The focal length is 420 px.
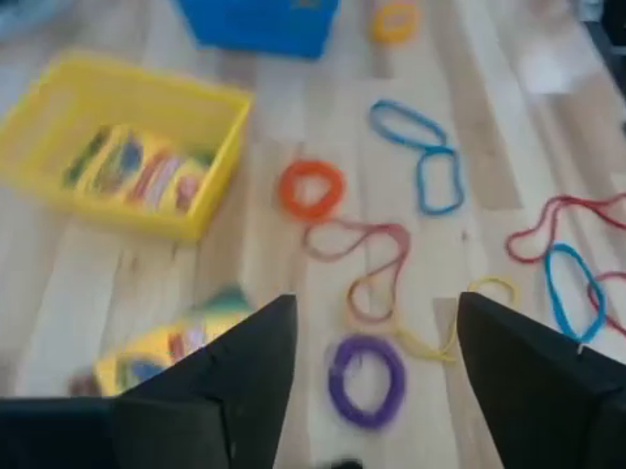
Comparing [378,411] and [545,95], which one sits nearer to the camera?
[378,411]

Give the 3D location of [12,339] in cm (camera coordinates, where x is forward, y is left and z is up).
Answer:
(27.8, 18.9, -6.6)

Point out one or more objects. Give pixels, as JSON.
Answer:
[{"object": "purple coiled band", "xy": [365, 382]}]

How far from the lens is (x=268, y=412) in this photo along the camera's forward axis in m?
0.08

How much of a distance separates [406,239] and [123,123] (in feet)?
0.81

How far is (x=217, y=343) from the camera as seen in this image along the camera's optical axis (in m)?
0.08

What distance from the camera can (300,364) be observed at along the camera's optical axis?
270mm

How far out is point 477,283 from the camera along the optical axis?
0.976ft

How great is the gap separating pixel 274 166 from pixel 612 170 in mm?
295

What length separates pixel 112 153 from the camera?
1.105 feet

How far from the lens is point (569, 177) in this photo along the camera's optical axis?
347 mm

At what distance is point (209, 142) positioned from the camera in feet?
1.13

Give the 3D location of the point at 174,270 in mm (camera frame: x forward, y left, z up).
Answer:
(303, 96, -25)

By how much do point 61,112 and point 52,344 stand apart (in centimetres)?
17.4

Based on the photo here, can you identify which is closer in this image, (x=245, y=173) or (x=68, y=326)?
(x=68, y=326)

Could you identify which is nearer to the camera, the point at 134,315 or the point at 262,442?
the point at 262,442

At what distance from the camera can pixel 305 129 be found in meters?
0.37

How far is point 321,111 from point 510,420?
1.116ft
